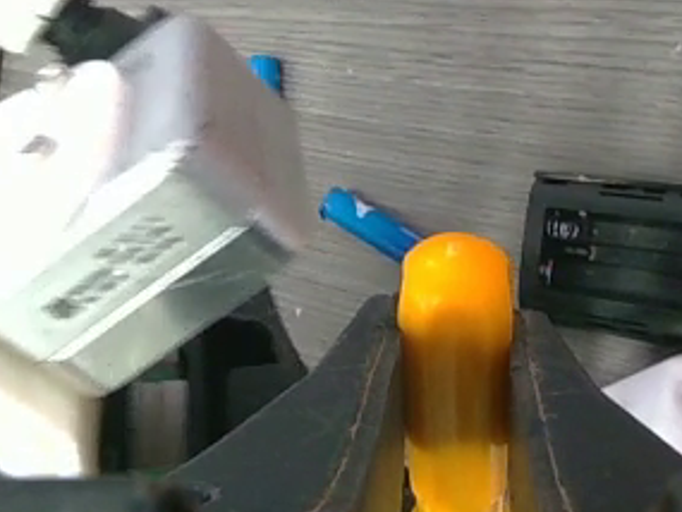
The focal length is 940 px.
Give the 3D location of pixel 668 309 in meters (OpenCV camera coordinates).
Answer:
(0.079, 0.013, 0.220)

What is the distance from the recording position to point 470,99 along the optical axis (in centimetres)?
26.7

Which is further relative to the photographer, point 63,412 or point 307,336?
point 307,336

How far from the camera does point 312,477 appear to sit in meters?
0.082

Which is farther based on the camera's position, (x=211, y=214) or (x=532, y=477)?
(x=211, y=214)

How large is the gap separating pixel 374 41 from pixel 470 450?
0.590 feet

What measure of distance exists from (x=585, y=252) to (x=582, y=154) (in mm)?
29

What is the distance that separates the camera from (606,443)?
88 mm

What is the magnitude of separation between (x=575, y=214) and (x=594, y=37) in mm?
49

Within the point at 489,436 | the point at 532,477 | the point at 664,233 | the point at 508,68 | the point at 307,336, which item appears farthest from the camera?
the point at 307,336

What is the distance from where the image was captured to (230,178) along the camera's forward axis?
0.117 metres

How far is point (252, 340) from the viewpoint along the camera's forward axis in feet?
0.592

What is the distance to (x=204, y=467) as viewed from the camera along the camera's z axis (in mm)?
87

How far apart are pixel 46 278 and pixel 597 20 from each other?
0.174 metres

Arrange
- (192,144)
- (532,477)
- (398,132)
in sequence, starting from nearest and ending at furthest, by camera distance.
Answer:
(532,477)
(192,144)
(398,132)

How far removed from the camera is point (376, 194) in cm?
28.8

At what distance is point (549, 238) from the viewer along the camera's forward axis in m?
0.239

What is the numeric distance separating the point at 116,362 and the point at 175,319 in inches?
0.41

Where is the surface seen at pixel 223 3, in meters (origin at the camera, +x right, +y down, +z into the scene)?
(-0.040, -0.088, 0.330)

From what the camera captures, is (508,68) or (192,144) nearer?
(192,144)

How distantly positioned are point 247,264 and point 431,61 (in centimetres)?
16.9

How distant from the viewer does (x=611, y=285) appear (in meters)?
0.230

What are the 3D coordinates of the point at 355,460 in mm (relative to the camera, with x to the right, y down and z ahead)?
(1, 18, 87)
